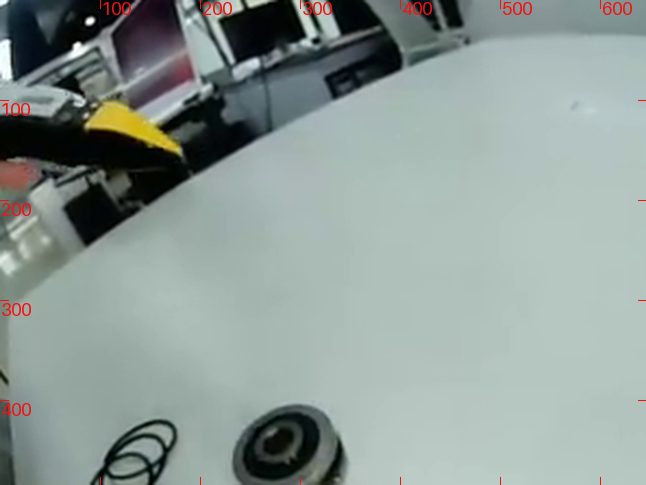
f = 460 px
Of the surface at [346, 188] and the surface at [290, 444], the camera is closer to the surface at [290, 444].
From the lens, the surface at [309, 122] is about 29.0 in away.
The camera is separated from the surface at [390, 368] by 7.9 in.
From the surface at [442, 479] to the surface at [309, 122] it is 25.9 in.
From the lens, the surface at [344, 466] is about 6.3 in away.
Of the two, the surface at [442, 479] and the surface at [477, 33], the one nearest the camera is the surface at [442, 479].
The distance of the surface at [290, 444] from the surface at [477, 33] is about 98.9 in.
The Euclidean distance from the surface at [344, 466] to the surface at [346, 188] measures 11.4 in.
